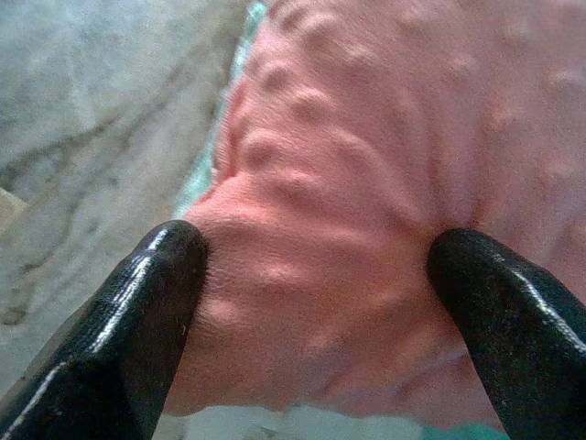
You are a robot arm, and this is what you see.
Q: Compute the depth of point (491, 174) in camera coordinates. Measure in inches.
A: 4.0in
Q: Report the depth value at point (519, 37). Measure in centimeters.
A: 10.4cm
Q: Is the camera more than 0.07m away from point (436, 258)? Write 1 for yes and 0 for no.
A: 1
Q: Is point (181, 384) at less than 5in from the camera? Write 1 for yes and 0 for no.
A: 1
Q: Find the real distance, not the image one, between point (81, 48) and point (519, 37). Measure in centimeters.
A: 63.6cm
